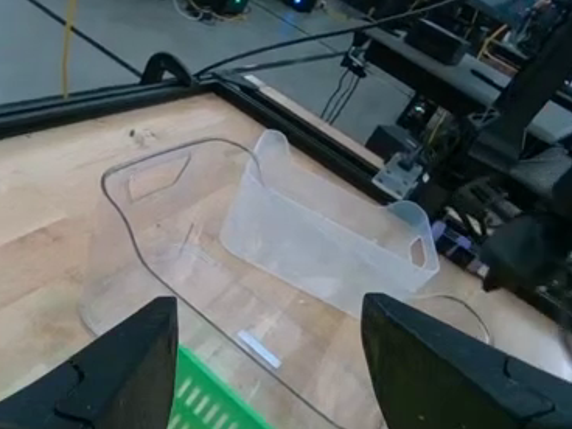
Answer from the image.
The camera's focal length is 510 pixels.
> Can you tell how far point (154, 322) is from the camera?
Along the camera's viewing axis, point (154, 322) is 0.1 m out.
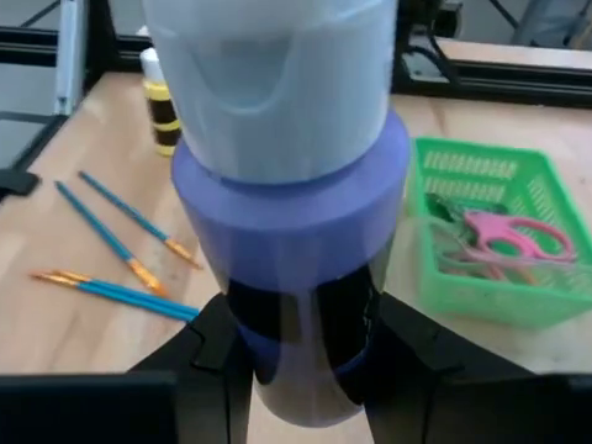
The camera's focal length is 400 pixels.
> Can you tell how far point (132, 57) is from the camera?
Along the camera's viewing axis, point (132, 57) is 0.5 m out.
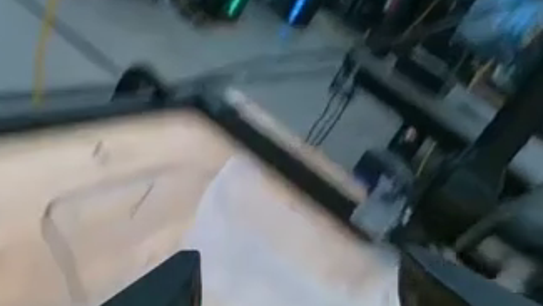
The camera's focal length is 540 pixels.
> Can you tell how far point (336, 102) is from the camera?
Along the camera's viewing axis, point (336, 102) is 1.3 m out.
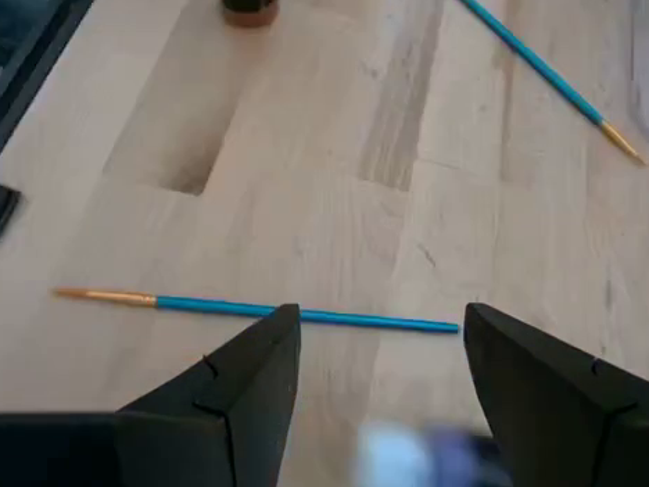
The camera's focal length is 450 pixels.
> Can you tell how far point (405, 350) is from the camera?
Along the camera's viewing axis, point (405, 350) is 0.2 m out.
